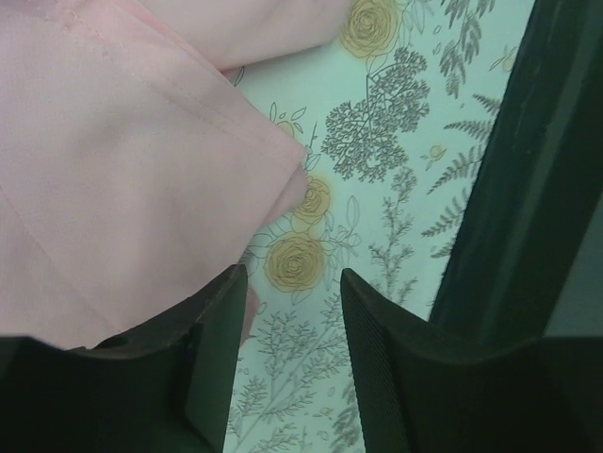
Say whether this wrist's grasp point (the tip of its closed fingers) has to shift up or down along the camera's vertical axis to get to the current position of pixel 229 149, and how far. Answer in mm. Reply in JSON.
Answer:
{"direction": "up", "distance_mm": 56}

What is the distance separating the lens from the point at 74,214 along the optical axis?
0.15 m

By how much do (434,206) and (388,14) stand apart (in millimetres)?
122

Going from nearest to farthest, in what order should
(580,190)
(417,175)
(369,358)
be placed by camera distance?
(369,358)
(417,175)
(580,190)

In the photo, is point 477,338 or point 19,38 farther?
point 477,338

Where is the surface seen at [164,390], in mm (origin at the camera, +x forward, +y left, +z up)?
(61, 22, -27)

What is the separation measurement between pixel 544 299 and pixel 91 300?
0.33 meters

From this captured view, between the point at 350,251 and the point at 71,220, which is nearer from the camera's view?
the point at 71,220

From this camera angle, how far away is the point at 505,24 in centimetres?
23.0

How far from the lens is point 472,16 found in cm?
22.2

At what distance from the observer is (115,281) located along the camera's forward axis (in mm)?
168

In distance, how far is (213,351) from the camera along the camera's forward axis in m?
0.10

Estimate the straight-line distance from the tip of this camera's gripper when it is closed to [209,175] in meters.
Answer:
0.06

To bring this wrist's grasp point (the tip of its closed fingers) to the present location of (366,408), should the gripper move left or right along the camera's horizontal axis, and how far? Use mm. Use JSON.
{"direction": "right", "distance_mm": 21}

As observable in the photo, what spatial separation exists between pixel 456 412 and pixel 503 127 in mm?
251

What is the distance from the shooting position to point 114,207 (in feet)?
0.52

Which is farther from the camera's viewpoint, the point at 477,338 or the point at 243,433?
the point at 477,338

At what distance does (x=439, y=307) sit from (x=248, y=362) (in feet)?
0.48

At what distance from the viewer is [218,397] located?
0.336 feet

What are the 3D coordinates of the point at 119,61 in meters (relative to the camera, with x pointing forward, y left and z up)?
(0.141, 0.067, 0.065)

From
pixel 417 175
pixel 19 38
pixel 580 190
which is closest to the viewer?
pixel 19 38

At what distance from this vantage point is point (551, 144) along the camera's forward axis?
26.5 cm

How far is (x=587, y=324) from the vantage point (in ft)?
1.09

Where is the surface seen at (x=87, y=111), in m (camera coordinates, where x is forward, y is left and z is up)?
(0.142, 0.080, 0.046)

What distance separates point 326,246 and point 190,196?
0.10m

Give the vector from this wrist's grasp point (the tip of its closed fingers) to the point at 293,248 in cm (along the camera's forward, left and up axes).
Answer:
(8.1, -0.1, 0.6)

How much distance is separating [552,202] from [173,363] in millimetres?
310
